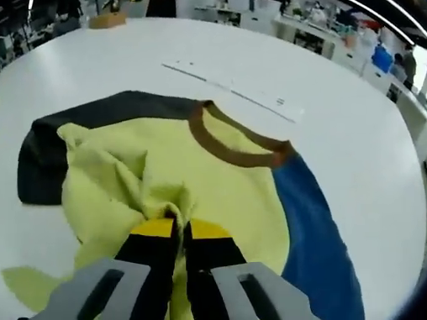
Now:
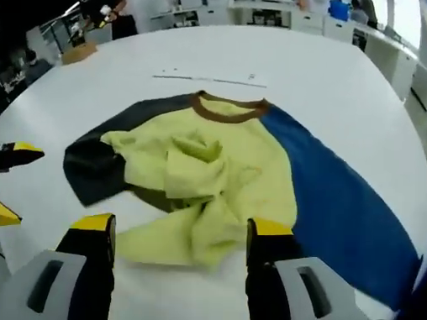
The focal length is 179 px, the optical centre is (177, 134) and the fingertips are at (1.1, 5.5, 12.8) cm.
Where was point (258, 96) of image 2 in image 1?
[281, 133]
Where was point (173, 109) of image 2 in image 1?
[164, 116]
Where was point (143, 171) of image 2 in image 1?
[75, 195]
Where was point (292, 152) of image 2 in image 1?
[296, 237]
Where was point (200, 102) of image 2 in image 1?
[202, 116]
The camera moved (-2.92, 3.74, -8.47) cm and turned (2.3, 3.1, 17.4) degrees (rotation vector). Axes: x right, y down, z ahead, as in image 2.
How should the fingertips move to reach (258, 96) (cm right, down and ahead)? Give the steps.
In image 1: (281, 133)
Lens distortion: too large to triangulate
Depth ~ 30.1 cm
Right of the camera ~ 15.0 cm
Down from the camera ~ -7.1 cm
From the fingertips = (right, down, depth) - fingertips = (15.0, -7.1, 30.1) - (1.1, 5.5, 12.8) = (13.9, -12.6, 17.3) cm
Between the fingers? no
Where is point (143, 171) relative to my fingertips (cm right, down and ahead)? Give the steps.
In image 1: (75, 195)
Lens distortion: too large to triangulate
Depth ~ 21.1 cm
Right of the camera ~ -4.1 cm
Down from the camera ~ 4.5 cm
From the fingertips = (right, down, depth) - fingertips = (-4.1, 4.5, 21.1) - (1.1, 5.5, 12.8) = (-5.2, -1.0, 8.3) cm
Between the fingers? no
